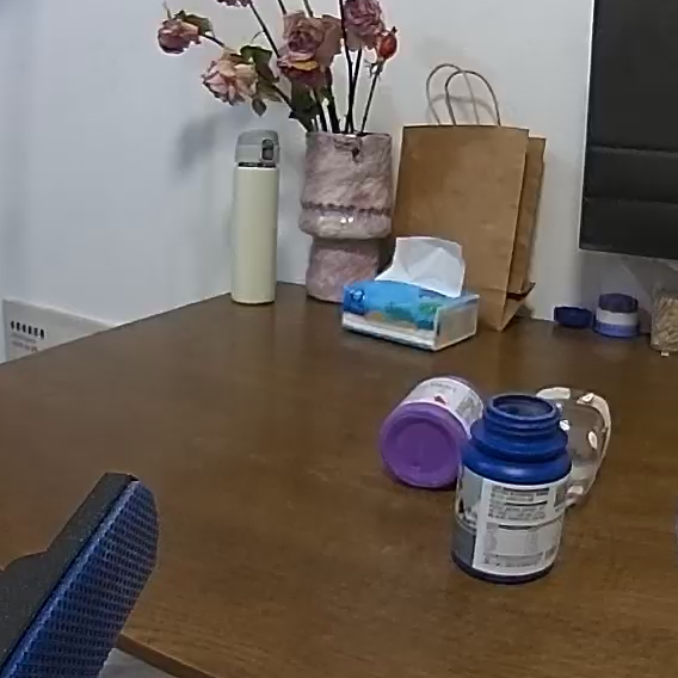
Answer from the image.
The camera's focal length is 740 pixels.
- To reach the white flask seen at x=253, y=199, which is stationary, would the blue bottle seen at x=512, y=489 move closer to the camera or farther from the camera?
- Farther
- left or right: which way does the white flask seen at x=253, y=199 go to reach the blue bottle seen at x=512, y=489?
- Right
- Given a 100 millimeters finger opening, is the blue bottle seen at x=512, y=489 too wide?
- Nope
- To head to the white flask seen at x=253, y=199, should the blue bottle seen at x=512, y=489 move down or up in the image?
- Up
